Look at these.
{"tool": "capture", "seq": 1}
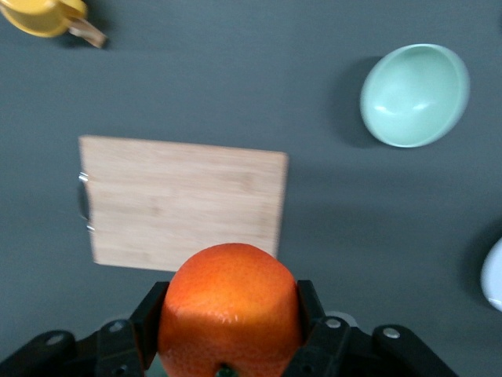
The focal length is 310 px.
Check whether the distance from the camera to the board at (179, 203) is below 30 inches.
yes
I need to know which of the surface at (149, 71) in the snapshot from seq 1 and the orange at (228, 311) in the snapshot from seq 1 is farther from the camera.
surface at (149, 71) in the snapshot from seq 1
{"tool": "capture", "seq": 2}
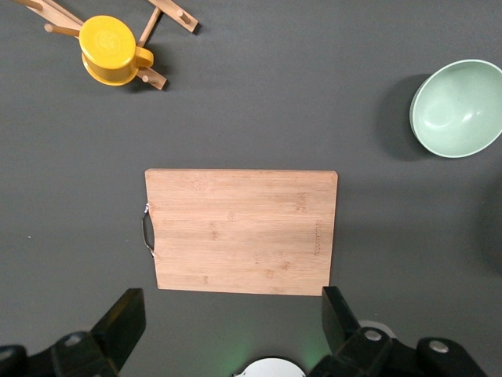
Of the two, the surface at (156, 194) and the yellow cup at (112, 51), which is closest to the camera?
yellow cup at (112, 51)
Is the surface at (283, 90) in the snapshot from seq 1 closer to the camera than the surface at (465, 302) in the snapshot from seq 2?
yes
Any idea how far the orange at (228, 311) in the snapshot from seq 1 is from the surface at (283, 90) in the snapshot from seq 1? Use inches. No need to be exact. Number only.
16
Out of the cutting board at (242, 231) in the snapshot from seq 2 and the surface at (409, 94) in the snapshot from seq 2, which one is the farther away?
cutting board at (242, 231) in the snapshot from seq 2
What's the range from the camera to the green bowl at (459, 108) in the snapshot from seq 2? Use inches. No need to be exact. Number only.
18
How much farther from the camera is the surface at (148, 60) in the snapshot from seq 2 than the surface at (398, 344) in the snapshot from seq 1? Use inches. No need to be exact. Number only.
13
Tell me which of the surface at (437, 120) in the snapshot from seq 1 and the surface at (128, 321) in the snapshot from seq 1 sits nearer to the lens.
surface at (128, 321) in the snapshot from seq 1
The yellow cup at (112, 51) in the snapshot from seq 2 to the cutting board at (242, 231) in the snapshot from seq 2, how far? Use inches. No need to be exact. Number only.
13
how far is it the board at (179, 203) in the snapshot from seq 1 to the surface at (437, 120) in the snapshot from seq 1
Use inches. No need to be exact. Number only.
16
